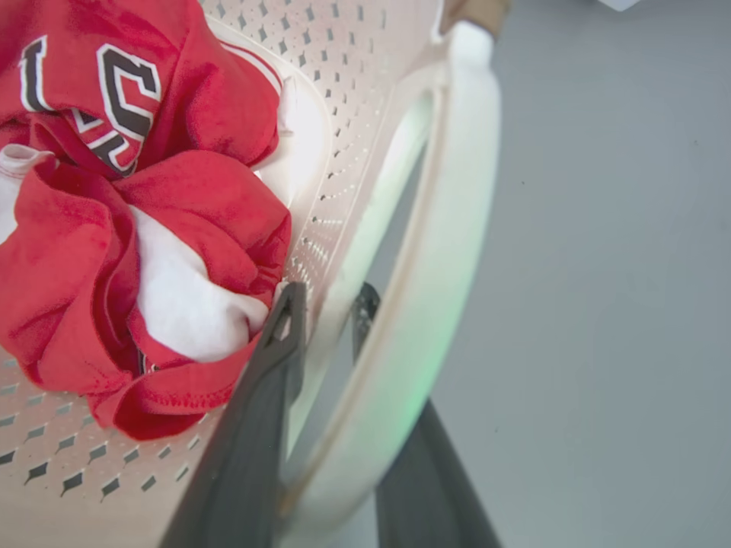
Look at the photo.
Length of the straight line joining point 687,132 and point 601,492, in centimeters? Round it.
35 cm
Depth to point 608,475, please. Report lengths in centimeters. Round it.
27 cm
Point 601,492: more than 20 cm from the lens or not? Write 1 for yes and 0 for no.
1
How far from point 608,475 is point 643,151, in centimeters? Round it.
30 cm
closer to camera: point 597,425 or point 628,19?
Point 597,425
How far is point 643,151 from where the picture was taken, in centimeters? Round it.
38 cm
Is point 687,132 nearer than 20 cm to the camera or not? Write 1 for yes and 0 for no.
0
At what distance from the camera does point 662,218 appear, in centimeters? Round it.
39 cm
